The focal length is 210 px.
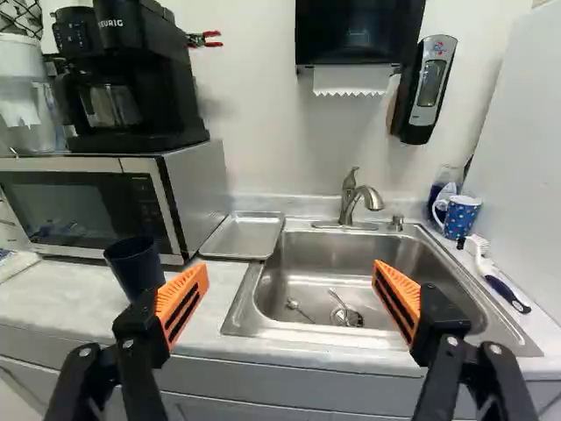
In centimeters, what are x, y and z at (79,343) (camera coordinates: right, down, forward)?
(-45.3, 26.8, 44.0)

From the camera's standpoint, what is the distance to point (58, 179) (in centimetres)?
49.3

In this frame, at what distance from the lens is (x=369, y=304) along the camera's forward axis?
29.65 inches

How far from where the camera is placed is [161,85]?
20.71 inches

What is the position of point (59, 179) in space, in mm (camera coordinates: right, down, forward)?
(-554, -97, 493)

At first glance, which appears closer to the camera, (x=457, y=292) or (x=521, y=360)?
(x=521, y=360)

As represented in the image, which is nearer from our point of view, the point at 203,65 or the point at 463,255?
the point at 463,255

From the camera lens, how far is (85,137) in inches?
19.69

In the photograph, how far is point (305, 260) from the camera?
0.842 meters

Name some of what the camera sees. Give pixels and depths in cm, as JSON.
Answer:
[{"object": "dark blue cup", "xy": [136, 266], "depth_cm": 39.7}, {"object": "faucet", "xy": [351, 197], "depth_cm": 73.2}, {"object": "metal tray", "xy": [244, 235], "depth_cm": 77.6}, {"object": "table", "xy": [74, 288], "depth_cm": 53.7}]

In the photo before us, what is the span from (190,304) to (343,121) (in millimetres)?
794

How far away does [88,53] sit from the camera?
442 millimetres

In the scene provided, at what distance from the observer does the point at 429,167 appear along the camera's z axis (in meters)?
0.813

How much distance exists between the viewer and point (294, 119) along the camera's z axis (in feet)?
2.562

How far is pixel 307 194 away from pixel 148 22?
0.684 meters

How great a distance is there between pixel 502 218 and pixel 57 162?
45.23 inches

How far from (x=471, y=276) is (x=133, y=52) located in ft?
3.244

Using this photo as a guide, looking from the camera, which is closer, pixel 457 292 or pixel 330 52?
pixel 330 52
